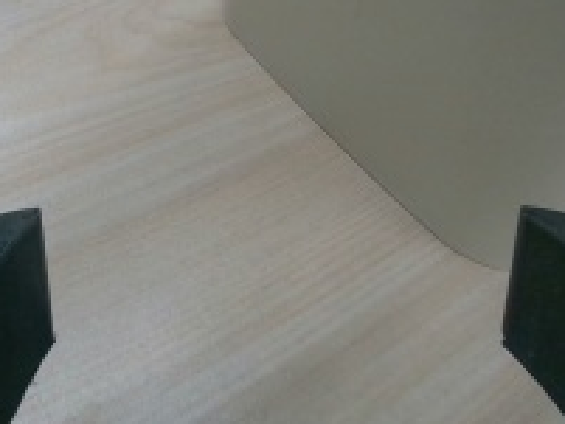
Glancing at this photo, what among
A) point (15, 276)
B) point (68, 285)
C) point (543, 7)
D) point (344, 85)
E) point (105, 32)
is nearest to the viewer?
point (15, 276)

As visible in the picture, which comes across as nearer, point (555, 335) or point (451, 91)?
point (555, 335)

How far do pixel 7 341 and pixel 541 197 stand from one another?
4.56 inches

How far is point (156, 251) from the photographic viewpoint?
0.492 feet

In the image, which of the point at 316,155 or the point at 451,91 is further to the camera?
the point at 316,155

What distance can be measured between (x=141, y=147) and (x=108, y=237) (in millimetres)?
31

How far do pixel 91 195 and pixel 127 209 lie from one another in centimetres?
1.0

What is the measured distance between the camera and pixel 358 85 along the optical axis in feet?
0.54

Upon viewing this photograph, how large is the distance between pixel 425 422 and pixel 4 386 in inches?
3.62

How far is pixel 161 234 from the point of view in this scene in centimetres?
15.3

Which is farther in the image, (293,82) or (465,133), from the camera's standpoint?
(293,82)

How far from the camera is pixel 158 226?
0.507ft

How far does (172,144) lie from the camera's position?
171 millimetres

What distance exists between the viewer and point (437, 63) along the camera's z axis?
141 millimetres

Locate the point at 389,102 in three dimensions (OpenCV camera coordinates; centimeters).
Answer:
(2.7, -2.8, 15.8)

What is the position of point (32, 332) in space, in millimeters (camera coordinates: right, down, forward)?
(-38, 19, 91)

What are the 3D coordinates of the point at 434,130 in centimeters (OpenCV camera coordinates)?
(3.6, -2.0, 15.1)

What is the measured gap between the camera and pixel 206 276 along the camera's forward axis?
14.8 cm

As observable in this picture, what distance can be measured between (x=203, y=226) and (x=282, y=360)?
0.132 feet

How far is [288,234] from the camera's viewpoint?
0.526 feet

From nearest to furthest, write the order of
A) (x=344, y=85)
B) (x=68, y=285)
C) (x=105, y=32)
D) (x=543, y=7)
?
(x=543, y=7) → (x=68, y=285) → (x=344, y=85) → (x=105, y=32)

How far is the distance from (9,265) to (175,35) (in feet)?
0.44

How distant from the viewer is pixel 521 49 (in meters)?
0.12
